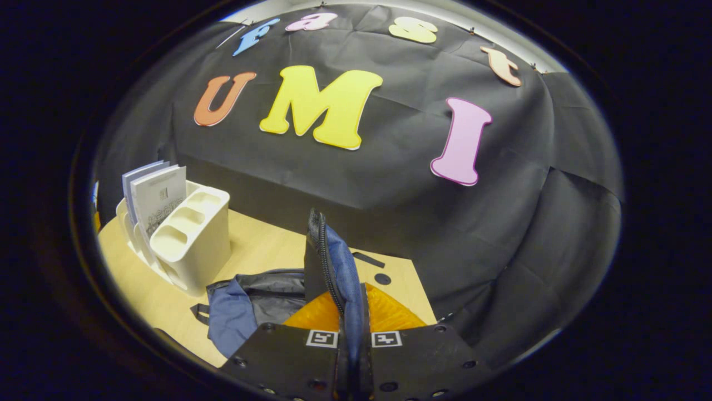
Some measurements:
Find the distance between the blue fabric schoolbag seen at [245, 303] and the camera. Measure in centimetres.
~27.9 cm

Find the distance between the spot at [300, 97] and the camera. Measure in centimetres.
~44.2 cm

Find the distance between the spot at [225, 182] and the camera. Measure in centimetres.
~56.1 cm

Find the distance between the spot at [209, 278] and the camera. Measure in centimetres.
~28.8 cm

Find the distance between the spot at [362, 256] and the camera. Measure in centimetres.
~60.4 cm

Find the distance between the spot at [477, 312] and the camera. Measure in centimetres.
~53.8 cm

